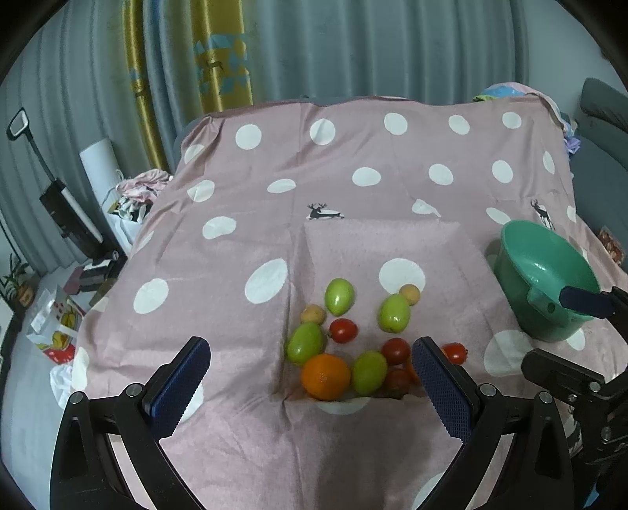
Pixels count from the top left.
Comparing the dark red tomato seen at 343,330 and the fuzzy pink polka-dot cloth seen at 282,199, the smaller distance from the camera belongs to the dark red tomato.
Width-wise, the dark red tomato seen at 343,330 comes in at three centimetres.
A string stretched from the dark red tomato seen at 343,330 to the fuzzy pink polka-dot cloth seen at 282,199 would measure thirty-five centimetres.
